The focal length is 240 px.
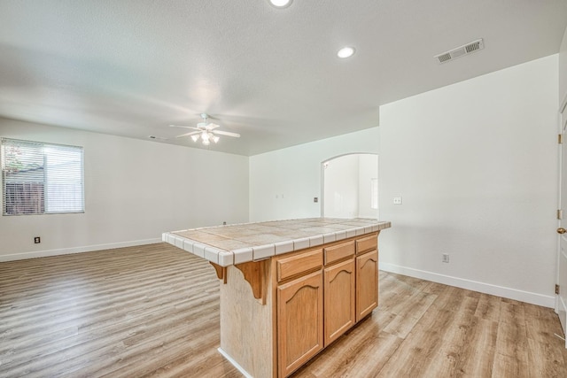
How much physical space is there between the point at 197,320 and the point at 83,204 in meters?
4.63

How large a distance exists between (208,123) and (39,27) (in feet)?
8.43

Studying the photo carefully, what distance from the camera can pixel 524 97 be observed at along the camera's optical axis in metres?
2.63

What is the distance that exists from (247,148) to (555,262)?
6.27 meters

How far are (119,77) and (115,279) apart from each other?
278 centimetres

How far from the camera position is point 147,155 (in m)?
6.05

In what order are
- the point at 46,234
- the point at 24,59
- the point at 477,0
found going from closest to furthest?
1. the point at 477,0
2. the point at 24,59
3. the point at 46,234

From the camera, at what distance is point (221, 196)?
24.7ft

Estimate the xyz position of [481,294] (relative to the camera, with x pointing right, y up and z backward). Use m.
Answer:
(2.37, -1.26, -2.82)

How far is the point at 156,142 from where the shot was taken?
20.2 feet

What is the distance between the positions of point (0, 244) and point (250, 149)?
18.0ft

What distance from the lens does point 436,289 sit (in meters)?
3.01

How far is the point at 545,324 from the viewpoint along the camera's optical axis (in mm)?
2166

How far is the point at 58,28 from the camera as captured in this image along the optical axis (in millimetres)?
2000

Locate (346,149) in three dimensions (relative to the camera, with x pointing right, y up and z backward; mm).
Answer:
(1487, 936, -5547)

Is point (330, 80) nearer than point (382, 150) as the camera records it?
Yes

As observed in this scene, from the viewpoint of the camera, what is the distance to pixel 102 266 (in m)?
4.07

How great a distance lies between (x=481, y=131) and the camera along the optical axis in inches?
114

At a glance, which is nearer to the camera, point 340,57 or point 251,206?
point 340,57

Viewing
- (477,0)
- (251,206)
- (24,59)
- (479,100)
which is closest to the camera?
(477,0)

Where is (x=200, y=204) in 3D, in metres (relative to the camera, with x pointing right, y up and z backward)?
(-2.48, -0.45, -7.06)

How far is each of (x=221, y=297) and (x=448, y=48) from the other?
309 centimetres

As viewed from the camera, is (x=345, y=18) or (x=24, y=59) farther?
(x=24, y=59)
